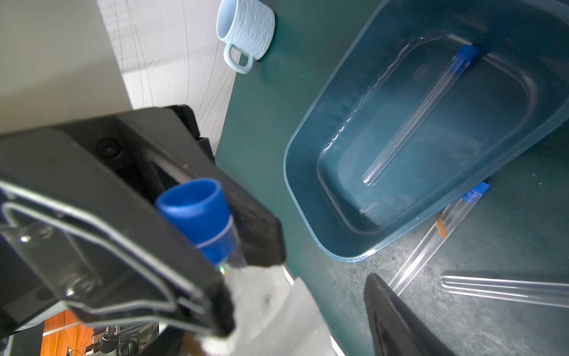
the blue tray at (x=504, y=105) gripper-relative location ... Right by 18.2cm, up by 6.0cm, forward by 12.1cm
